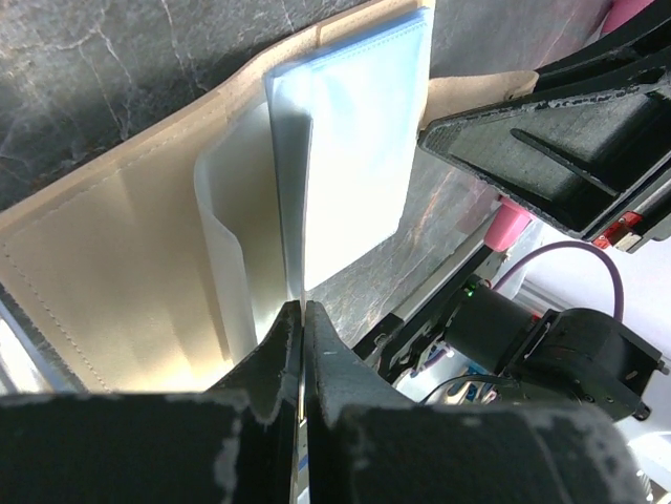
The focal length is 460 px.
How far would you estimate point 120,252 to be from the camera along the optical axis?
0.11 metres

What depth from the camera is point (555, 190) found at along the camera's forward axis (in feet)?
0.66

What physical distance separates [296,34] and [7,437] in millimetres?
121

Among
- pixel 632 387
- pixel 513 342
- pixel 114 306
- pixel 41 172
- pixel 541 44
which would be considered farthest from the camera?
pixel 513 342

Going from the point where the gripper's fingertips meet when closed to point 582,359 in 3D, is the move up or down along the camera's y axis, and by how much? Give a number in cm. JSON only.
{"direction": "down", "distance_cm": 5.6}

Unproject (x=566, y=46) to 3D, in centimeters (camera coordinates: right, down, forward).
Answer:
(15.6, -13.9, 31.6)

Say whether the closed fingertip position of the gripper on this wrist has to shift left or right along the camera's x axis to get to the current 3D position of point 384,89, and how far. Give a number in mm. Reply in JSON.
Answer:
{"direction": "right", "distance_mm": 27}

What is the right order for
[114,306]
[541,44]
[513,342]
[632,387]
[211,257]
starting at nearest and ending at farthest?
[114,306], [211,257], [541,44], [632,387], [513,342]

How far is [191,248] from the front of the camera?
13.1cm

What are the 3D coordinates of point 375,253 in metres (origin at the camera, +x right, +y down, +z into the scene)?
(0.021, 0.001, 0.246)

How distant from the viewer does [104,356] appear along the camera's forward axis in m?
0.12

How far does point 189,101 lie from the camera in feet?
0.36

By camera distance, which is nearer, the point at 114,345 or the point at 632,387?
the point at 114,345

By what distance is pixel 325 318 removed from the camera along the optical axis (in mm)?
125

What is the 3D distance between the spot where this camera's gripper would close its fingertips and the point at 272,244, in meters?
0.03

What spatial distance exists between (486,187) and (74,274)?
298 mm

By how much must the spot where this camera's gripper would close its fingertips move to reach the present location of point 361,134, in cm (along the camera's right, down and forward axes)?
(1.9, -6.0, 1.0)

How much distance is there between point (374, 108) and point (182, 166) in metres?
0.07

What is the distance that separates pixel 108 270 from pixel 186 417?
0.306 feet

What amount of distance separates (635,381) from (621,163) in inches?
8.26

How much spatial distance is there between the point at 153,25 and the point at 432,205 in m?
0.20

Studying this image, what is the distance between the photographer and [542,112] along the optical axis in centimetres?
17.8

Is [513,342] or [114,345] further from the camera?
[513,342]

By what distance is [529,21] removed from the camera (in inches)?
9.67

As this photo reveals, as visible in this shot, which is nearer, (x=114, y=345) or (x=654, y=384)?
(x=114, y=345)

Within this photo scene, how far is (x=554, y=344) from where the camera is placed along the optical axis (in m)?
0.34

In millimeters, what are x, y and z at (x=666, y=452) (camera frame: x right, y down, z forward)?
(217, 132, 309)
